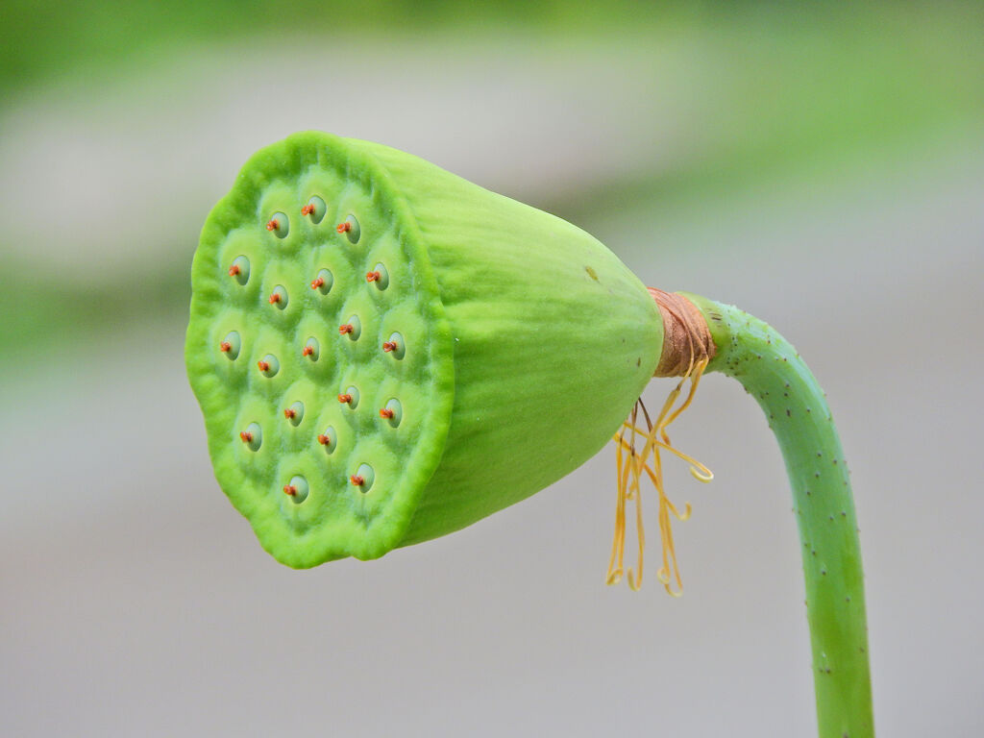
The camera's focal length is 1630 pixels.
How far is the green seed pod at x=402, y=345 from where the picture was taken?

around 26.7 cm

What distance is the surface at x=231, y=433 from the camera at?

around 30.1 cm

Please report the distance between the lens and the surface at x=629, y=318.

around 29.1 cm

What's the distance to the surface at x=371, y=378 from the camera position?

around 27.5 cm

